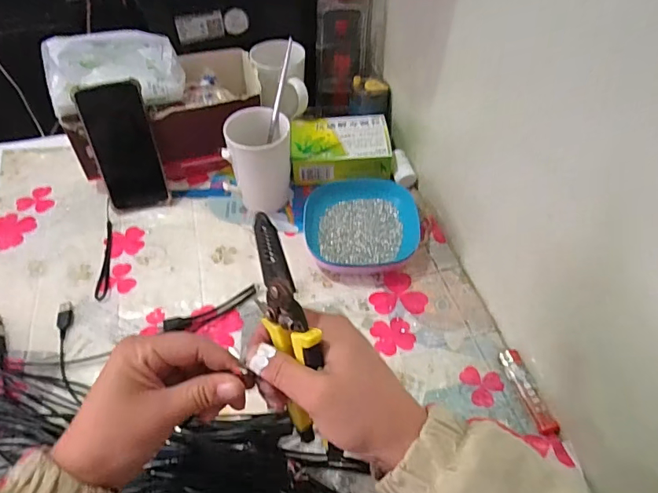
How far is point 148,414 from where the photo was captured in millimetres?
281

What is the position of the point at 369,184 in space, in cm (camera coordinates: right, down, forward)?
(5.2, -8.1, 60.9)

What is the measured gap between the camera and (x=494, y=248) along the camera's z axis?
0.516 metres

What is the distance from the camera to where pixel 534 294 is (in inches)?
18.06

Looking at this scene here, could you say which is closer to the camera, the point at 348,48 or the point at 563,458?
the point at 563,458

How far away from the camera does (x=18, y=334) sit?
0.504 meters

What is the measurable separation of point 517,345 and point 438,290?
4.09 inches

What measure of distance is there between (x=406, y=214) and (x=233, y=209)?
0.232 m

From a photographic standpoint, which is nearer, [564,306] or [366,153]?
[564,306]

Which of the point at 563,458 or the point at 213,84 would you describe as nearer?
the point at 563,458

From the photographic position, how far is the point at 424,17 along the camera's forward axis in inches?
21.19

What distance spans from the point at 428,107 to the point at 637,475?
1.383 feet

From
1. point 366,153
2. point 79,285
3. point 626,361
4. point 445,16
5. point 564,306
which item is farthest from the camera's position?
point 366,153

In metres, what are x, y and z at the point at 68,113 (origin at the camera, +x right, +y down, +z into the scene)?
(-0.323, -0.166, 0.569)

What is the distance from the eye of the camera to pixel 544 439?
17.60 inches

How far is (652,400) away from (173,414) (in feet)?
1.082

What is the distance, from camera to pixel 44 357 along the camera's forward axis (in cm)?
48.8

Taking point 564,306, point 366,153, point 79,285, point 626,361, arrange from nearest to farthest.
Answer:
point 626,361 → point 564,306 → point 79,285 → point 366,153

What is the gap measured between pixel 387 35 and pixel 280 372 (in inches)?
21.43

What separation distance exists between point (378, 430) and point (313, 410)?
0.127 feet

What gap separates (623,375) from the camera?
363 mm

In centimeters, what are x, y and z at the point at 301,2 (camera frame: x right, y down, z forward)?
(-4.9, -42.5, 81.3)

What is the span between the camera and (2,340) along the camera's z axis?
491mm
